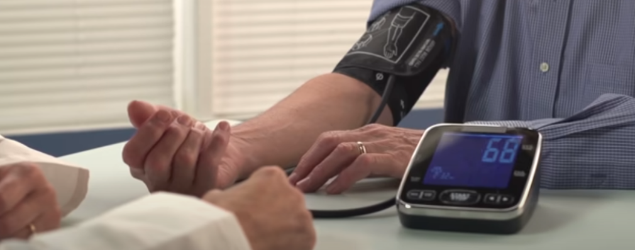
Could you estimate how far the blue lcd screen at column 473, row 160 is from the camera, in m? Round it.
1.41 meters.
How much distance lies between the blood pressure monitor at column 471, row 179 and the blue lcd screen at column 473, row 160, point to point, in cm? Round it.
3 centimeters.
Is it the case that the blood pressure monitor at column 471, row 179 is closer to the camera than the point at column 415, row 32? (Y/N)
Y.
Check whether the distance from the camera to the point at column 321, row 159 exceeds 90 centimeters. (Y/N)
Y.
